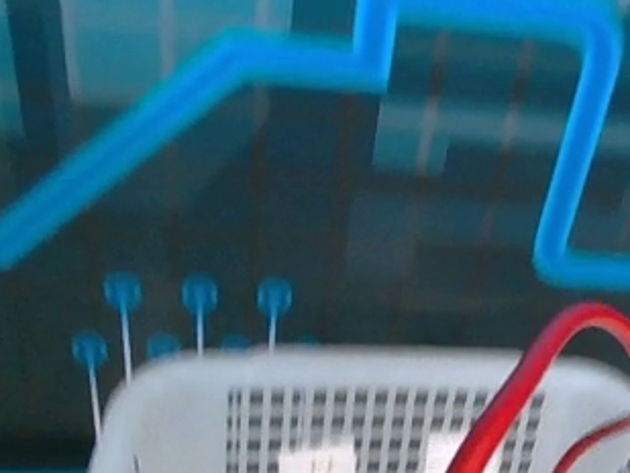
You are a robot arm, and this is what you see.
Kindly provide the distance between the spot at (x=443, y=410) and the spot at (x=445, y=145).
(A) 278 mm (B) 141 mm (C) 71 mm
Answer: (B) 141 mm
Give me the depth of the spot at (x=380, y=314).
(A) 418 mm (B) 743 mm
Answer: (A) 418 mm
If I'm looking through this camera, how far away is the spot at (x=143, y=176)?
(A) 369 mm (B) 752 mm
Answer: (A) 369 mm
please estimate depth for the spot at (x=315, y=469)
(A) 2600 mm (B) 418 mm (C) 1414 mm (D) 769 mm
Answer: (B) 418 mm
